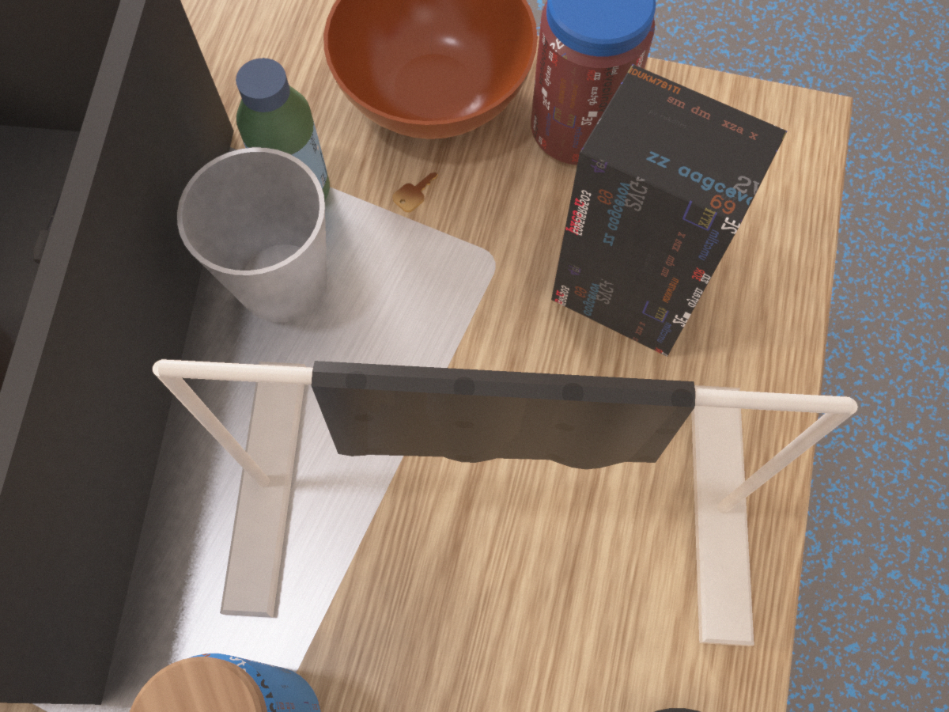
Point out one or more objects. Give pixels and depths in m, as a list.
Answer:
- box [657, 206]: 0.459 m
- bottle [277, 116]: 0.550 m

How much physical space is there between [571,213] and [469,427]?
167mm

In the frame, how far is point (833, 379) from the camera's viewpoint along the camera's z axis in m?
1.274

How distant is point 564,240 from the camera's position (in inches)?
21.17

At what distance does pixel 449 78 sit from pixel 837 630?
87.7 cm

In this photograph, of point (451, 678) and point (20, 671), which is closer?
point (20, 671)

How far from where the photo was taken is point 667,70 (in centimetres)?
68.9

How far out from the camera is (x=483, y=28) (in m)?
0.678

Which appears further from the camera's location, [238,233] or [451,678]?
[238,233]

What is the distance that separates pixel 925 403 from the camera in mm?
1261

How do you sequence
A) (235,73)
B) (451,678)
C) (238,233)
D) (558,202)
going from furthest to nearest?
1. (235,73)
2. (558,202)
3. (238,233)
4. (451,678)

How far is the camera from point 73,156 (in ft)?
1.502

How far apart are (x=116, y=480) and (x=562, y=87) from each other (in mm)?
365

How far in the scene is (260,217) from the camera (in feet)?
1.963

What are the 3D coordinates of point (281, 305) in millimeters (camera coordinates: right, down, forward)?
(-124, -32, 575)

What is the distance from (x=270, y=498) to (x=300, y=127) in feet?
0.762

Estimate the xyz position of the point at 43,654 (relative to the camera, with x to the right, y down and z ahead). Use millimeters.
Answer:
(-214, 148, 445)

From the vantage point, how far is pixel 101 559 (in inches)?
19.79
